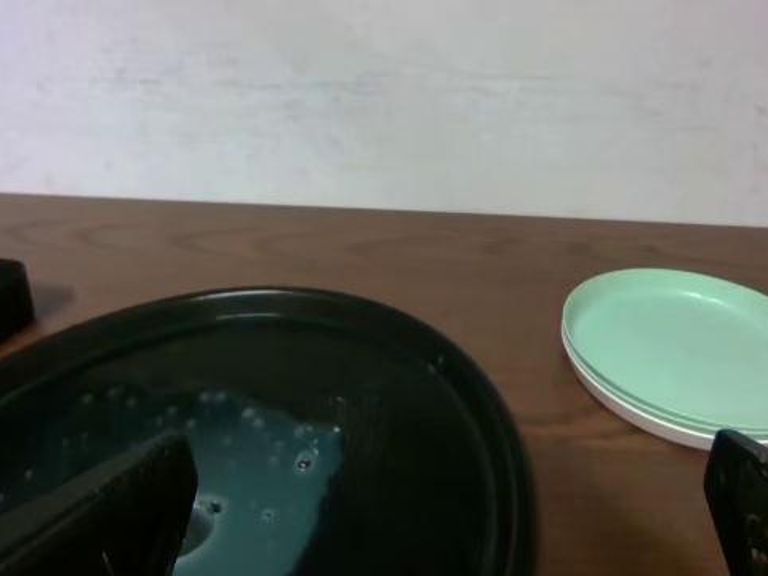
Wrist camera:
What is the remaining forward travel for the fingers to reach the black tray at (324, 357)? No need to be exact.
About 25 cm.
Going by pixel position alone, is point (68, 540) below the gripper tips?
Yes.
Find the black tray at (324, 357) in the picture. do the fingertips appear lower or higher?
Lower.
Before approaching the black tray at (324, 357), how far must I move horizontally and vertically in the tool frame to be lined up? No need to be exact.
9 cm left and 13 cm down.
